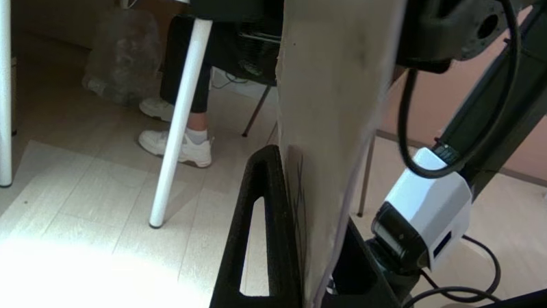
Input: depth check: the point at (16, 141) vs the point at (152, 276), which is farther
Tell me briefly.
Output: The point at (16, 141) is deeper.
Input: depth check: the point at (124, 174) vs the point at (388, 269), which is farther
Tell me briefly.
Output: The point at (124, 174) is deeper.
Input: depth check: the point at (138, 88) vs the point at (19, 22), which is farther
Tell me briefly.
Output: The point at (19, 22) is deeper.
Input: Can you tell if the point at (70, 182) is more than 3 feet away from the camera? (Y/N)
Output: Y.
